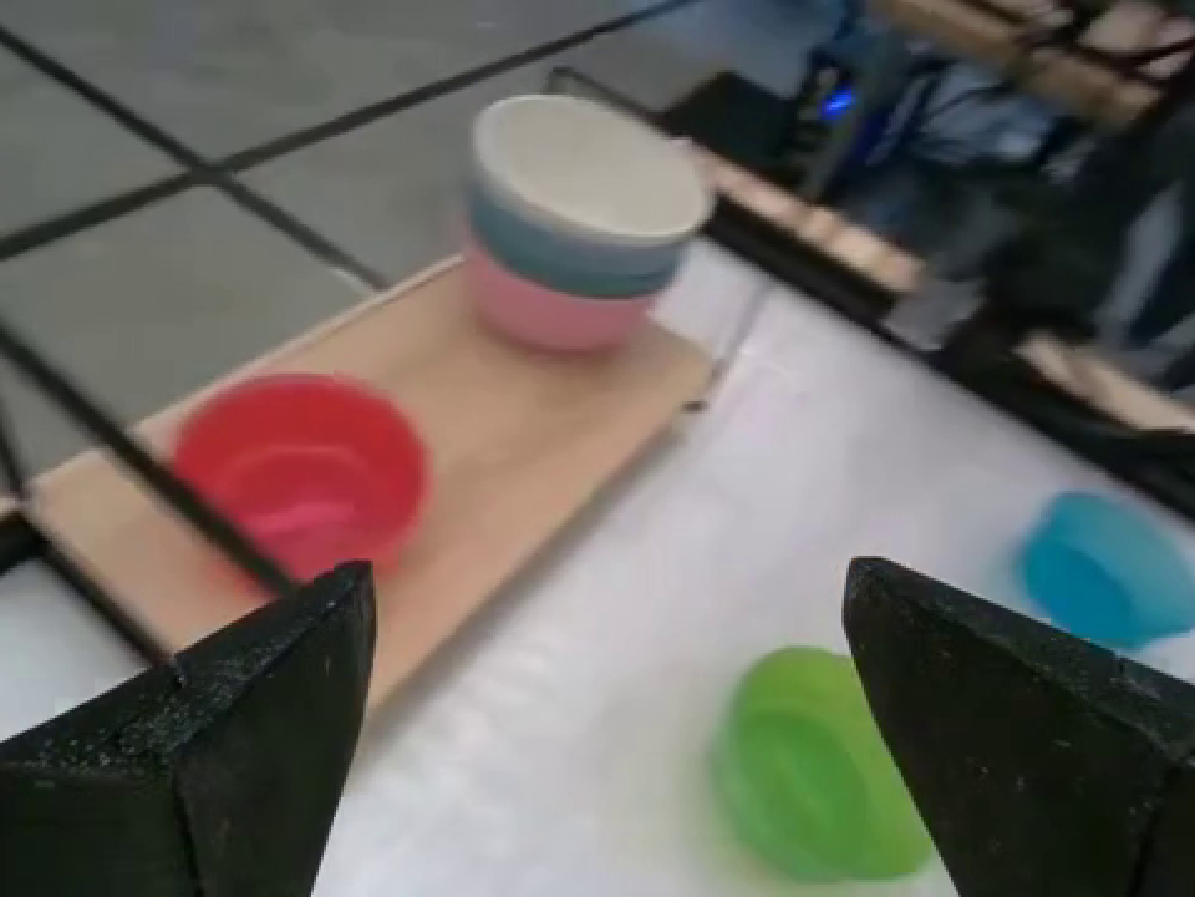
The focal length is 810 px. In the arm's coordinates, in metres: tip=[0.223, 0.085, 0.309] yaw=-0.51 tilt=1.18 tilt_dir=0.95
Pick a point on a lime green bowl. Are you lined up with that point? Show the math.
Lime green bowl: at (817, 801)
Where the gripper would land if lowered vertically: below the picture
Gap right in the picture: about 0.216 m
Gap up in the picture: about 0.121 m
Picture right, in the arm's axes = (cos(yaw), sin(yaw)) = (cos(-0.51), sin(-0.51)) = (0.873, -0.488)
Picture up, in the arm's axes = (-sin(yaw), cos(yaw)) = (0.488, 0.873)
Move = gap right * picture right + gap up * picture up = 0.216 * (0.873, -0.488) + 0.121 * (0.488, 0.873) = (0.248, 0.000) m
New position = tip + move = (0.223, 0.085) + (0.248, 0.000) = (0.471, 0.085) m
Distance to move = sqrt(0.248^2 + 0.000^2) = 0.248 m
Lined up (within 0.02 m)? 0.248 >= 0.02, so no
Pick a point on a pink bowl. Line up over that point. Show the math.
Pink bowl: at (563, 322)
Where the gripper would land if lowered vertically: below the picture
Gap right in the picture: about 0.052 m
Gap up in the picture: about 0.360 m
Picture right, in the arm's axes = (cos(yaw), sin(yaw)) = (cos(-0.51), sin(-0.51)) = (0.873, -0.488)
Picture up, in the arm's axes = (-sin(yaw), cos(yaw)) = (0.488, 0.873)
Move = gap right * picture right + gap up * picture up = 0.052 * (0.873, -0.488) + 0.360 * (0.488, 0.873) = (0.221, 0.289) m
New position = tip + move = (0.223, 0.085) + (0.221, 0.289) = (0.444, 0.374) m
Distance to move = sqrt(0.221^2 + 0.289^2) = 0.364 m
Lined up already (within 0.02 m)? 0.364 >= 0.02, so no
